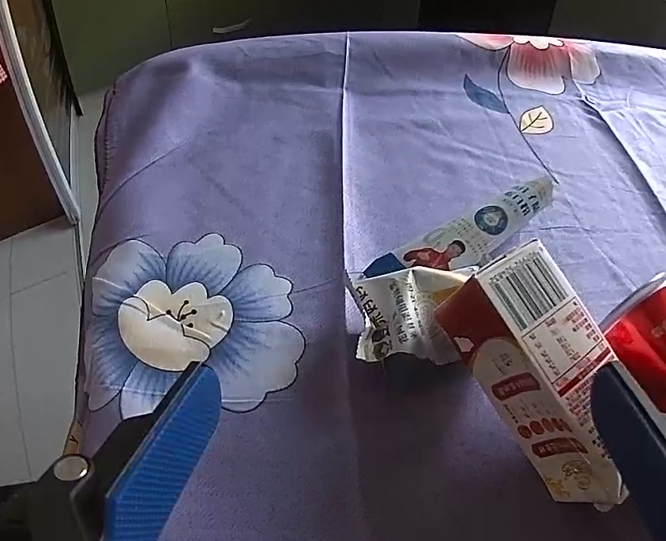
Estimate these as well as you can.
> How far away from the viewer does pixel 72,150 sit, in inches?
About 57.1 in from the camera.
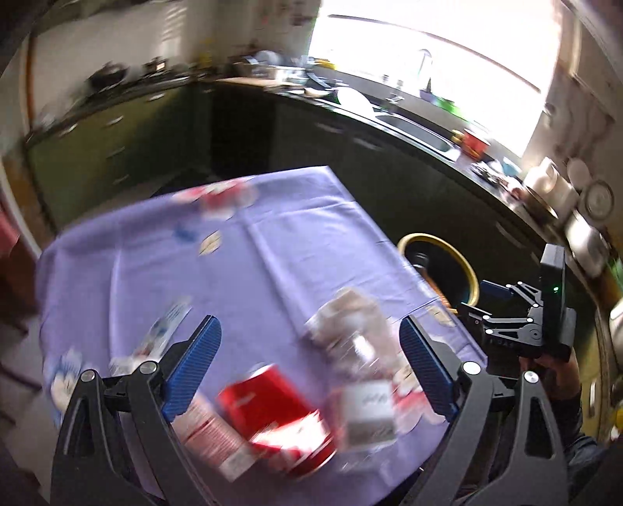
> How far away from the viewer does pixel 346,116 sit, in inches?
About 31.3 in from the camera.
